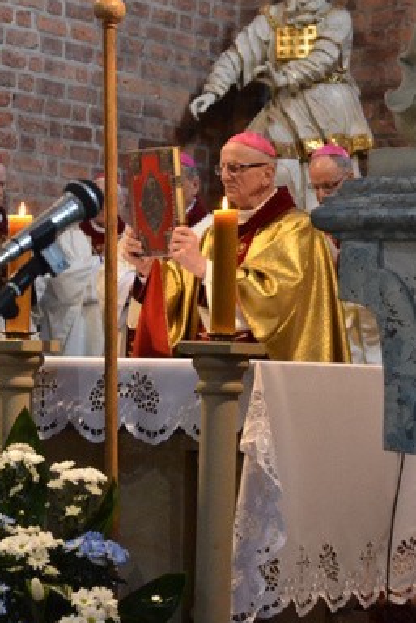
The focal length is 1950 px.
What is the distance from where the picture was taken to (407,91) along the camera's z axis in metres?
4.70

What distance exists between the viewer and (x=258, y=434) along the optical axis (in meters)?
5.28

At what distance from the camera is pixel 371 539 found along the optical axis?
577 cm

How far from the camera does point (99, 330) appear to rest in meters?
10.3

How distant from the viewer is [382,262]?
4558 millimetres

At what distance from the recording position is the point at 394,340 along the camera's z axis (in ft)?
14.9

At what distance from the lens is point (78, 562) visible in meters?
4.96

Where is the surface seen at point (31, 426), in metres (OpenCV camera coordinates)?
(-0.47, 0.31, 5.18)

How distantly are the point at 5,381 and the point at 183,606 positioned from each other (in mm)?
803

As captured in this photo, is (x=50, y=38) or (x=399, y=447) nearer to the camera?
(x=399, y=447)

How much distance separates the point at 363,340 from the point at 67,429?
2985mm

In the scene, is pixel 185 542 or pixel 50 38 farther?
pixel 50 38

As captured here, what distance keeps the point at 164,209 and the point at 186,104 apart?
605cm

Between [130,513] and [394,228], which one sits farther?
[130,513]

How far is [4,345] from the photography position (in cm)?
542

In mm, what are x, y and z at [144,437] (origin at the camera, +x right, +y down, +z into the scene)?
(-176, 352, 5434)

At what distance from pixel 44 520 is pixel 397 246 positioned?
1.23 m

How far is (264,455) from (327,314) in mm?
1033

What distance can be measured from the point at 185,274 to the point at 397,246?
206 cm

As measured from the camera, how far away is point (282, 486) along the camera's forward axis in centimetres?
534

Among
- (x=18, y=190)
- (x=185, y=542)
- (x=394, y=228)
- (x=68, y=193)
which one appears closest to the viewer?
(x=68, y=193)

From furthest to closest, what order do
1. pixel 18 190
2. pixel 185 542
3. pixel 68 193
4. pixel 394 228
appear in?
pixel 18 190 → pixel 185 542 → pixel 394 228 → pixel 68 193

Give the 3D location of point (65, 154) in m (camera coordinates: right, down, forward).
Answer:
(-0.81, -0.90, 11.10)
